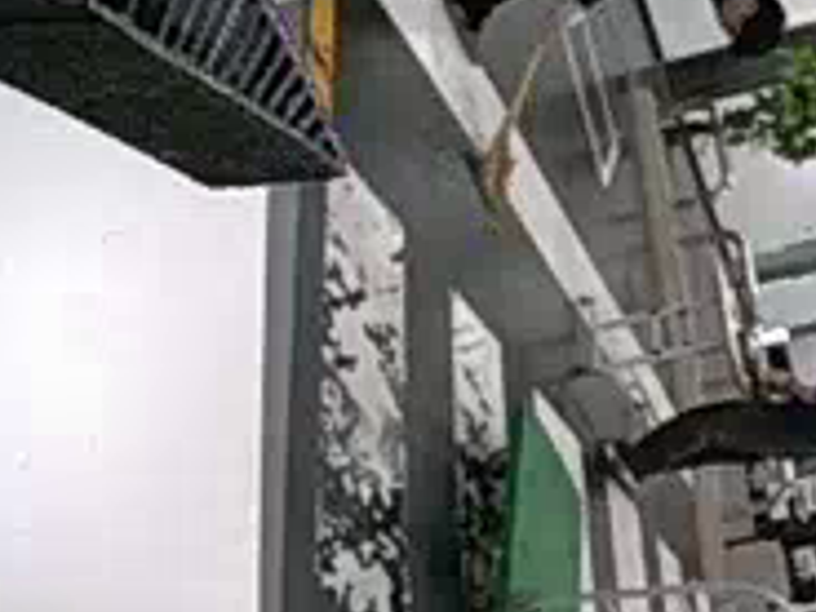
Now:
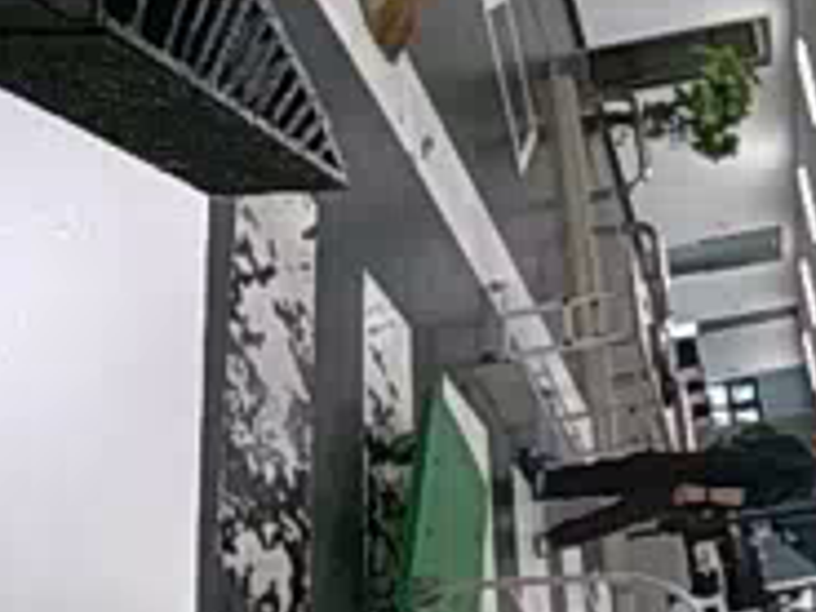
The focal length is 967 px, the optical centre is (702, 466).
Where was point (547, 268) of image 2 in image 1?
[634, 280]
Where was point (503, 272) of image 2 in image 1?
[590, 286]
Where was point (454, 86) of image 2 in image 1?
[534, 103]
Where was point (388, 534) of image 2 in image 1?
[484, 550]
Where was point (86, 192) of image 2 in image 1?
[133, 203]
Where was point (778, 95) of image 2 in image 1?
out of view
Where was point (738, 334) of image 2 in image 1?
out of view
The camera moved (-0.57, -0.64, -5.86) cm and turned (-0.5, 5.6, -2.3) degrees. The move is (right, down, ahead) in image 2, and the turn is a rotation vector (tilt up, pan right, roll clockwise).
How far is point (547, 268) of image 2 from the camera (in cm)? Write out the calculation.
Same point in image 1: (634, 280)
Lens distortion: small
Corrected for the turn = (634, 280) rotated by (0.5, -5.6, 2.3) degrees = (546, 265)
Disparity in y = 265 - 268 = -3 px, too small to triangulate
Depth: about 655.1 cm
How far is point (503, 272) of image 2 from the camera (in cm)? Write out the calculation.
Same point in image 1: (590, 286)
Lens distortion: small
Corrected for the turn = (590, 286) rotated by (0.5, -5.6, 2.3) degrees = (500, 268)
Disparity in y = 268 - 272 = -4 px, too small to triangulate
Depth: about 513.9 cm
